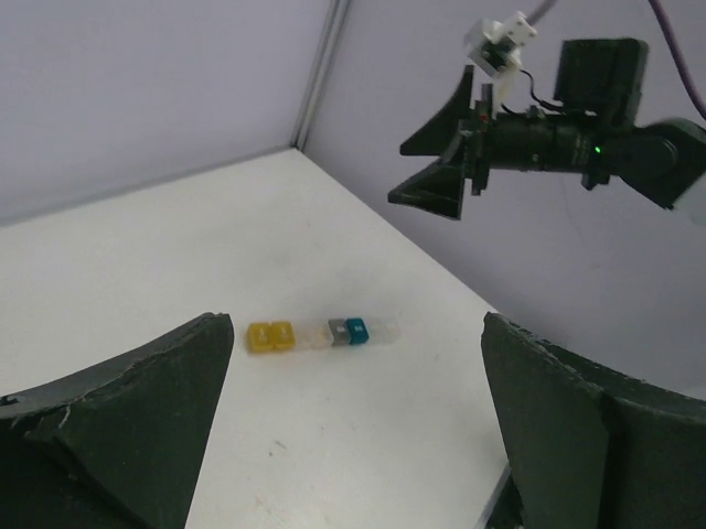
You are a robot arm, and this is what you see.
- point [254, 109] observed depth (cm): 82.9
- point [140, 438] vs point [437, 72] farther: point [437, 72]
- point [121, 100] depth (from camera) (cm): 61.4
